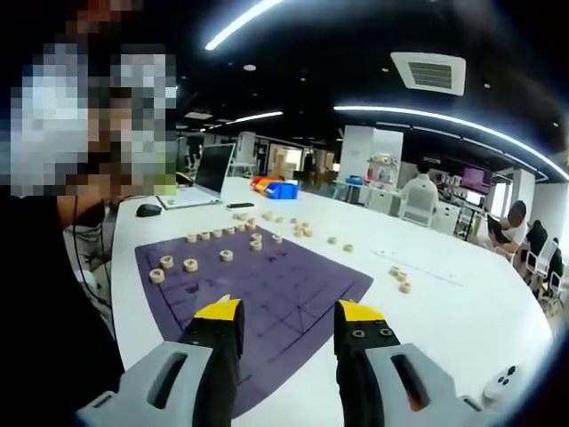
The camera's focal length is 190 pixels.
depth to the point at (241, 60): 2.214m
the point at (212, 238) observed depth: 0.436m
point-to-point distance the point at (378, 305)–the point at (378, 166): 3.973m
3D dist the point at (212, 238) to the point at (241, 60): 3.184m
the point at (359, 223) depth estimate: 0.746m
